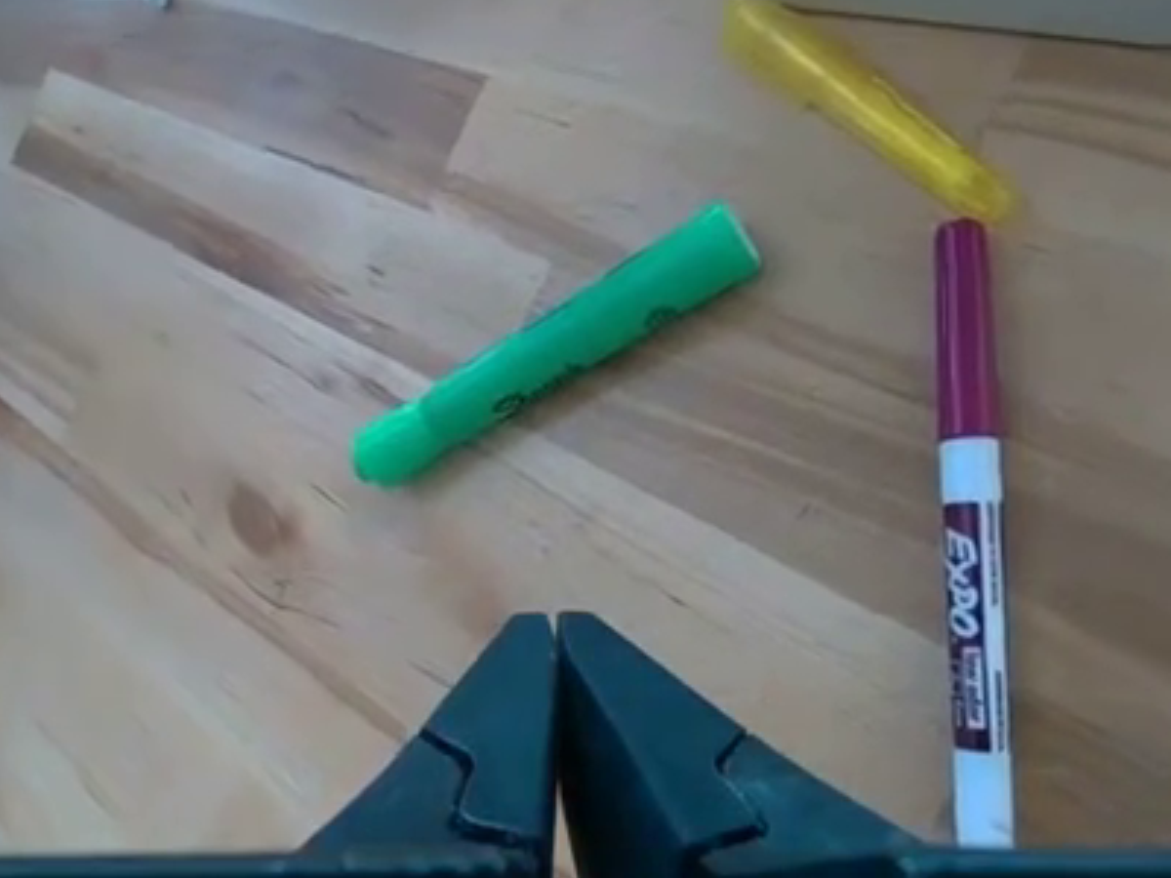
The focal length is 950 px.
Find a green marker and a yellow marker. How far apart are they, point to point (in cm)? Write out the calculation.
Green marker: at (666, 282), depth ≈ 22.7 cm
Yellow marker: at (783, 48), depth ≈ 22.5 cm
Difference in the image plane ≈ 6.2 cm
Depth difference = 22.7 - 22.5 = 0.2 cm
Distance = sqrt(difference in the image plane^2 + depth difference^2) = sqrt(6.2^2 + 0.2^2) = 6.2 cm
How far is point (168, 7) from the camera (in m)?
0.369
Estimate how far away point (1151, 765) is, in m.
0.177
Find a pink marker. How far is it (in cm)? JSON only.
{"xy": [964, 308], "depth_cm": 19.7}
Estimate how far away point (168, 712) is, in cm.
31.3
